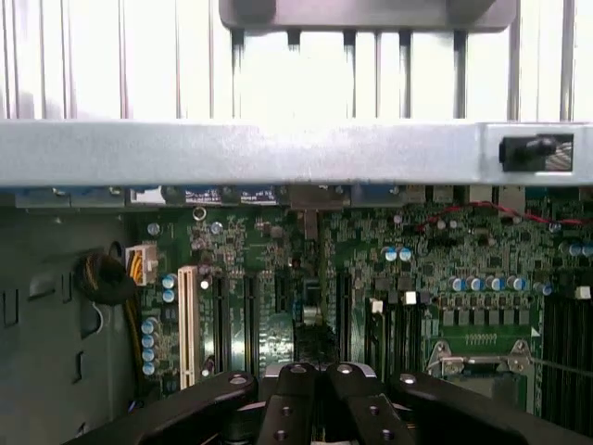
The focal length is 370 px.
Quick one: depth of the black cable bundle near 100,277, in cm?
18.5 centimetres
